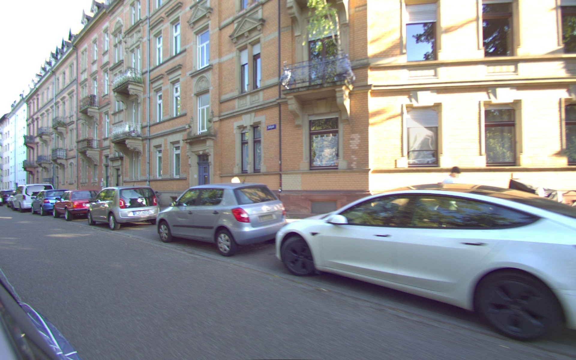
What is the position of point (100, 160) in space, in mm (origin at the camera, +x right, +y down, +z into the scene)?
(-16291, -1560, 26656)

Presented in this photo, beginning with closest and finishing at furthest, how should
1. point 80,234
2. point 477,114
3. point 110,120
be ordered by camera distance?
point 80,234 → point 477,114 → point 110,120

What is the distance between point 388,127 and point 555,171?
218 inches

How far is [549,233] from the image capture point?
110 inches

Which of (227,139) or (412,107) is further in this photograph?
(227,139)

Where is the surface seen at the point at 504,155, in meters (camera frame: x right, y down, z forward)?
(7.83, -0.81, 10.61)

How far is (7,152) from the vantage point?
65473 millimetres

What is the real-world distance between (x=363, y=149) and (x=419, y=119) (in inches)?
87.6

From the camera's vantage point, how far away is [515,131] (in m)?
10.3

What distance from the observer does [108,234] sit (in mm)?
9253

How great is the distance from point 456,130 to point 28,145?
57084 millimetres

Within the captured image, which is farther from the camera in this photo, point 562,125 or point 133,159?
point 133,159

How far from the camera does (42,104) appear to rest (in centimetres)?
4328

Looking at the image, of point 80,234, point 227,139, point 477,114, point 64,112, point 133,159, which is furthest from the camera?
point 64,112

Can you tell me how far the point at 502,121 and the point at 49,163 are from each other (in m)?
50.0

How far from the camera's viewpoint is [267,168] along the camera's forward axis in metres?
12.7

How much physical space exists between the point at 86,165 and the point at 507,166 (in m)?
31.8

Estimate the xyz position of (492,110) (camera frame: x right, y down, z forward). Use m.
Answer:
(7.46, -2.36, 10.69)

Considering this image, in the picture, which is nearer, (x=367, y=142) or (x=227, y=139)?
(x=367, y=142)

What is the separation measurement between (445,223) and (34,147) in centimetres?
5890

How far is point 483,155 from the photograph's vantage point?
33.3 feet

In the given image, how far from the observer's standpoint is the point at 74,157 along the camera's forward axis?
103ft

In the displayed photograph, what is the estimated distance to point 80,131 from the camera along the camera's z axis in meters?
30.6
